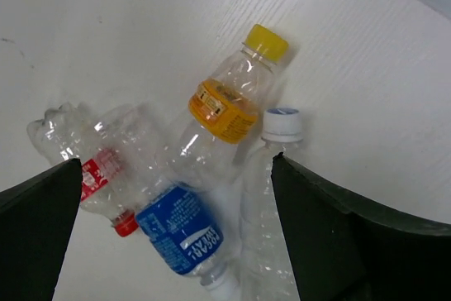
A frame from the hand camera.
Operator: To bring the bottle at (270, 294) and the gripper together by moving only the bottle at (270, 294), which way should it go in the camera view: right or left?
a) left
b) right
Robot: a
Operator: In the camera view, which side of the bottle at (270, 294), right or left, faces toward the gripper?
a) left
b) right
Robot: a
